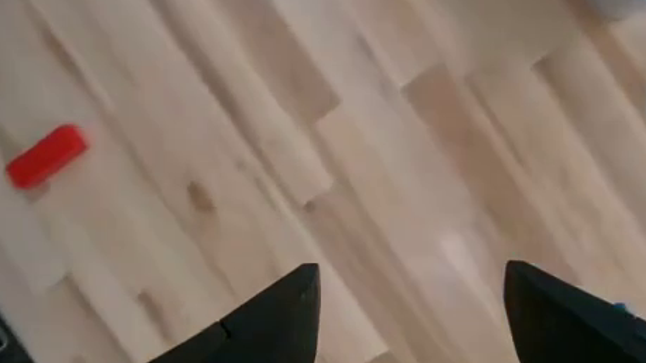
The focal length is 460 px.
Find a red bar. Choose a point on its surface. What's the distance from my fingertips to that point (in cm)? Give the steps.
Where the fingertips would meet: at (418, 280), depth ≈ 10.9 cm
Red bar: at (48, 155), depth ≈ 40.3 cm
Forward = object depth − fingertip depth = 40.3 − 10.9 = 29.4 cm
Right of the fingertips ≈ -30.2 cm
Down from the fingertips ≈ -6.1 cm
Straight-line distance = √(forward² + right² + down²) = √(29.4² + (-30.2)² + (-6.1)²) = 42.6 cm
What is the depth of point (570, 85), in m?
0.35
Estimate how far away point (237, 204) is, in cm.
39.5
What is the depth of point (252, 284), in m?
0.40
